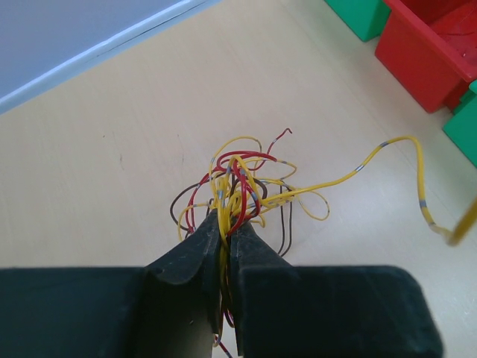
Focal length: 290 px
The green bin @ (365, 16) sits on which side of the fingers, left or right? right
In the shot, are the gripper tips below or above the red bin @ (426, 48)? below
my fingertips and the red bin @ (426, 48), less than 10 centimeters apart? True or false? false
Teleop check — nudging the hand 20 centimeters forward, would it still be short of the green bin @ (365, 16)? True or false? true
